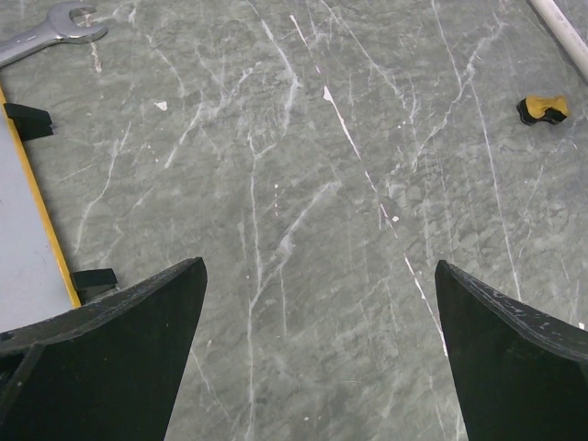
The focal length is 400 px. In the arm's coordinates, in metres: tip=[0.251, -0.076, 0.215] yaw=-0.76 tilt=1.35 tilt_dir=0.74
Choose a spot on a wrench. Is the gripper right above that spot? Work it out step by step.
Wrench: pixel (57, 29)
Where the gripper would land: (254, 348)
Error right in the picture ≈ -0.216 m
Error up in the picture ≈ 0.275 m
Picture right, in the arm's axes = (cos(yaw), sin(yaw)) = (cos(-0.76), sin(-0.76)) = (0.725, -0.689)
Picture up, in the arm's axes = (-sin(yaw), cos(yaw)) = (0.689, 0.725)
Move = error right * picture right + error up * picture up = -0.216 * (0.725, -0.689) + 0.275 * (0.689, 0.725) = (0.033, 0.348) m
New position = tip + move = (0.251, -0.076) + (0.033, 0.348) = (0.284, 0.272) m
Distance to move = sqrt(0.033^2 + 0.348^2) = 0.350 m
Lined up (within 0.02 m)? 0.350 >= 0.02, so no
